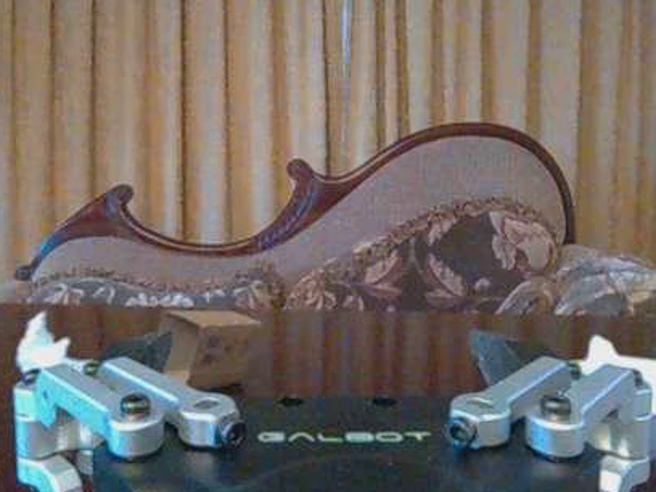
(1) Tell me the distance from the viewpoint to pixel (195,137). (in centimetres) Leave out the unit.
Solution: 239.7
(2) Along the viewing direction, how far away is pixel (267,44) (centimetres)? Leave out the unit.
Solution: 233.2
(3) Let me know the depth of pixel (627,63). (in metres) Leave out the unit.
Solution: 2.351
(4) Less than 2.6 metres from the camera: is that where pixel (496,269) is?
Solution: Yep
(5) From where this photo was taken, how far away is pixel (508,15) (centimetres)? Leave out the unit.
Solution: 233.2
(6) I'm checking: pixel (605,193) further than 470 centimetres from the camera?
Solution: Nope
